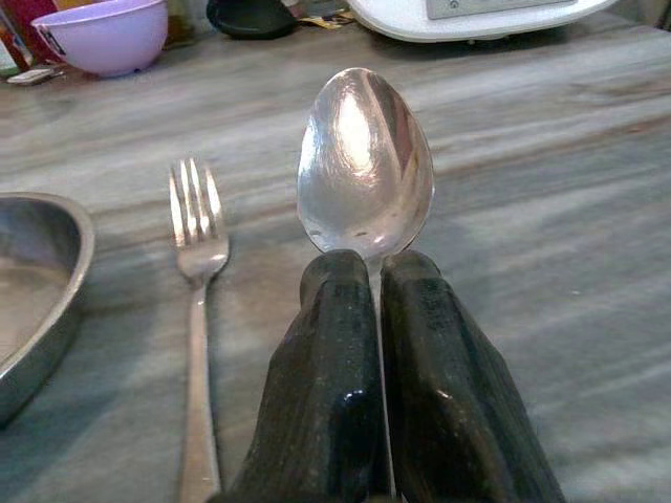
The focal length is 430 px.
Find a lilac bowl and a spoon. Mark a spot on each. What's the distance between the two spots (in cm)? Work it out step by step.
Lilac bowl: at (112, 37), depth ≈ 43.3 cm
Spoon: at (367, 167), depth ≈ 13.1 cm
Gap in the image plane ≈ 30.2 cm
Depth gap = 43.3 − 13.1 = 30.2 cm
Total distance = √(gap in the image plane² + depth gap²) = √(30.2² + 30.2²) = 42.7 cm
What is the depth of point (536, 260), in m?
0.15
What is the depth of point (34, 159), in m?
0.31
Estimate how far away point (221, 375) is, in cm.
13.3
